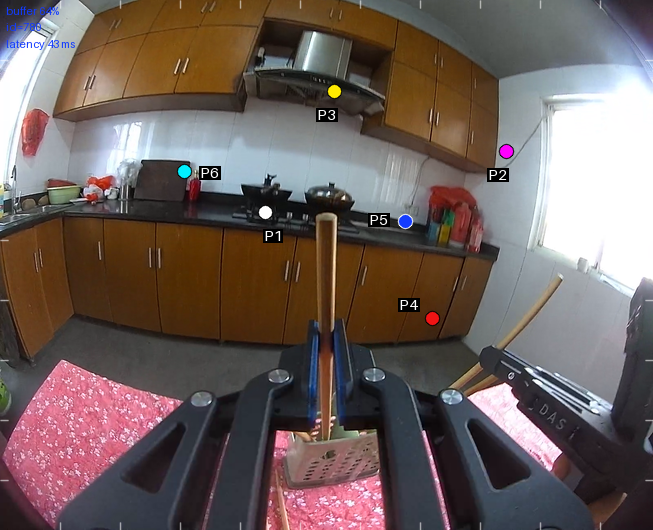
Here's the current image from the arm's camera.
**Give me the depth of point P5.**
1.99 m

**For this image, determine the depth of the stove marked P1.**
1.41 m

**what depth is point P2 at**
1.51 m

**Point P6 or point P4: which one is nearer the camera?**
Point P6

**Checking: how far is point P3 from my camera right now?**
1.21 m

